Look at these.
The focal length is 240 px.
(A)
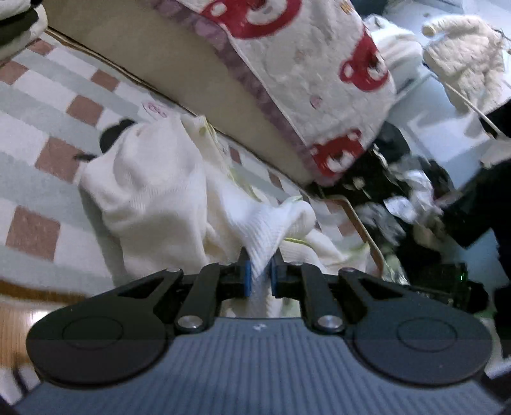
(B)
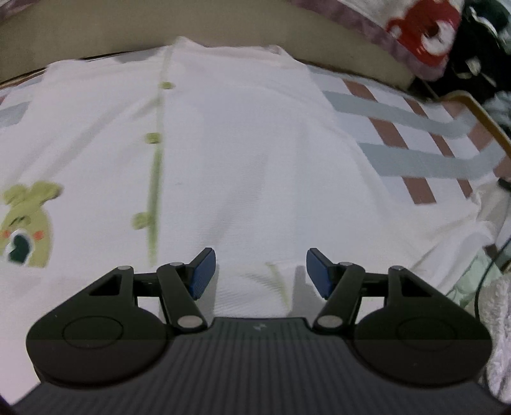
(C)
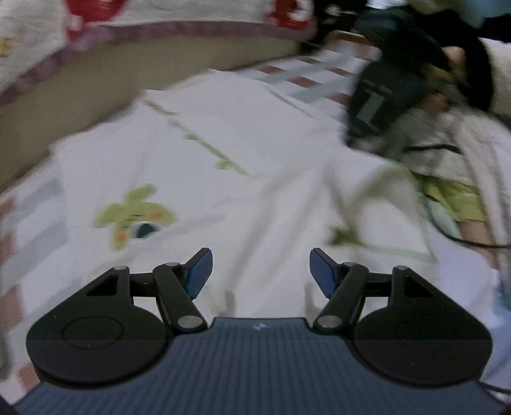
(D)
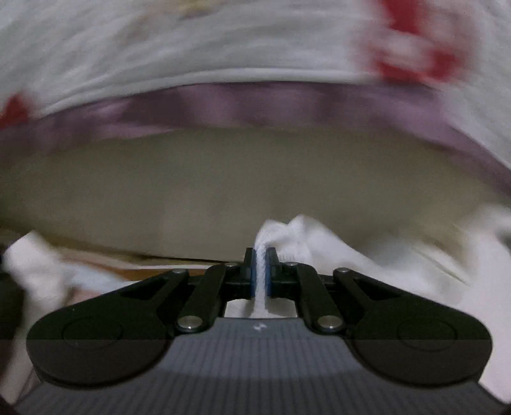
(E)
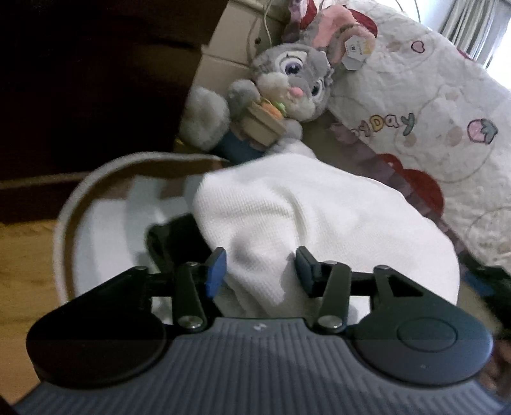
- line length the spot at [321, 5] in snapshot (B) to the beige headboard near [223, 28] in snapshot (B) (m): 0.190
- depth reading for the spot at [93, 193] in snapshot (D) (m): 0.268
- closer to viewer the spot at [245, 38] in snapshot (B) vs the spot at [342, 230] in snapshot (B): spot at [342, 230] in snapshot (B)
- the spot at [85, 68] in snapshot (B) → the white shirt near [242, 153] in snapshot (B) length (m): 0.344
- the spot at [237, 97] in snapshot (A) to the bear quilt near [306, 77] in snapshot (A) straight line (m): 0.207
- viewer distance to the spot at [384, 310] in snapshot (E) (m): 0.063
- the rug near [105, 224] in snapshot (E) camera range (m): 0.279
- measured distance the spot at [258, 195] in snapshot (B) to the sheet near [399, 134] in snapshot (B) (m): 0.305
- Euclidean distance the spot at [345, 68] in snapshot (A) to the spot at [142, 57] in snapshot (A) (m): 0.565
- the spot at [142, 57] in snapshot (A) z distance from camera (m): 0.458
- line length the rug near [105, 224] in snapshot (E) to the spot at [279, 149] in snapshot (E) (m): 0.382
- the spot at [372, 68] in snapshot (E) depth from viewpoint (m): 0.480
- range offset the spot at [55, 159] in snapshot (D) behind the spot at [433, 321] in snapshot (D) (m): 0.189
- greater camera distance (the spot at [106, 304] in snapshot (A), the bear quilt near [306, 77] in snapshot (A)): bear quilt near [306, 77] in snapshot (A)
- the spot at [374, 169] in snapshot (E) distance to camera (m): 0.502
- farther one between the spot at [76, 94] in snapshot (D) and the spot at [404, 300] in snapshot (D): spot at [76, 94] in snapshot (D)
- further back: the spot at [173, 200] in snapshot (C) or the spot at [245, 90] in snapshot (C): spot at [245, 90] in snapshot (C)
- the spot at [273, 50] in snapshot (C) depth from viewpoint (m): 0.697
